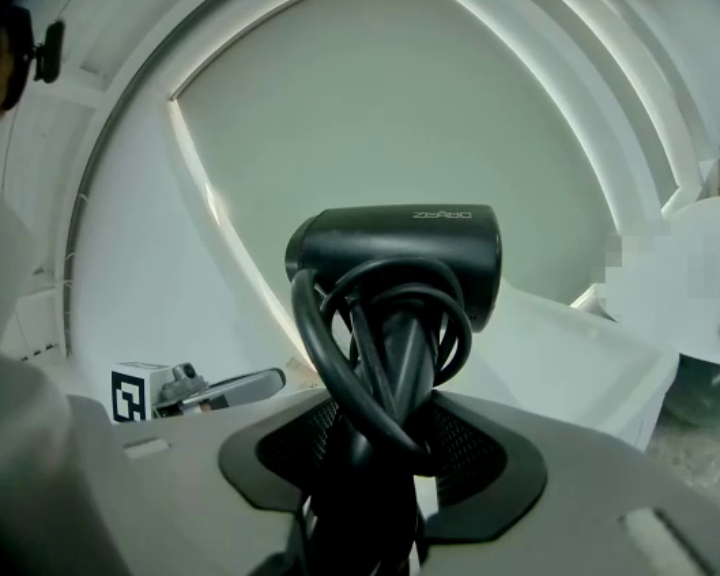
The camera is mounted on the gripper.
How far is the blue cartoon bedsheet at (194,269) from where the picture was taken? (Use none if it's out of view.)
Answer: none
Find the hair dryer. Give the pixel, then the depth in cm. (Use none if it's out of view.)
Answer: (399,267), 10.4 cm
